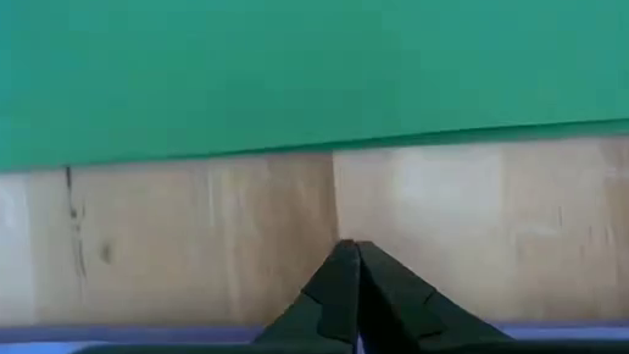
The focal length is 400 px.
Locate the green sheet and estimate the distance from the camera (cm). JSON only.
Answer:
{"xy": [298, 56], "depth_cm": 9.6}

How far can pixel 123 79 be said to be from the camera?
0.10 metres

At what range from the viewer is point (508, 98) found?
0.09 m

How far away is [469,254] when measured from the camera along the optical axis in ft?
0.31

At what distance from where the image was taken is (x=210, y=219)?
0.320ft

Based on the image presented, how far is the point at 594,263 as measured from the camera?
0.09m

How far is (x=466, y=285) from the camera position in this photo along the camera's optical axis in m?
0.09

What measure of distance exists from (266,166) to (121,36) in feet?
0.17

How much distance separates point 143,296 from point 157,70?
0.06 m

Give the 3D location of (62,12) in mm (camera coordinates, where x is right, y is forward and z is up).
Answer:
(-64, 103, 42)

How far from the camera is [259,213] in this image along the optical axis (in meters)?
0.10

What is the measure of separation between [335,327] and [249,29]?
0.07 meters

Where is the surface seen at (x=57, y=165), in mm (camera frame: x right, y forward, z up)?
(-67, 104, 3)

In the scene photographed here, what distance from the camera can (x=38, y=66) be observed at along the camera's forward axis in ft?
0.34

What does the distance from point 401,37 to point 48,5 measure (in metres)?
0.09
